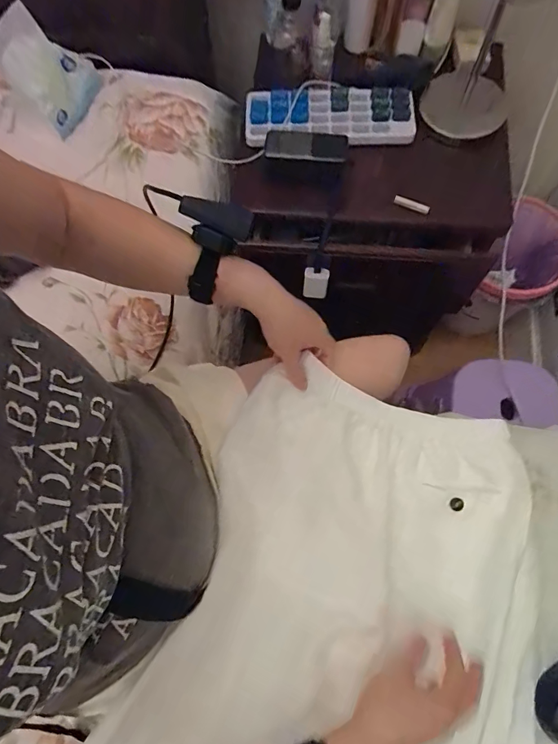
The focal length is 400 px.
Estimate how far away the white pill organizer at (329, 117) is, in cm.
68.4
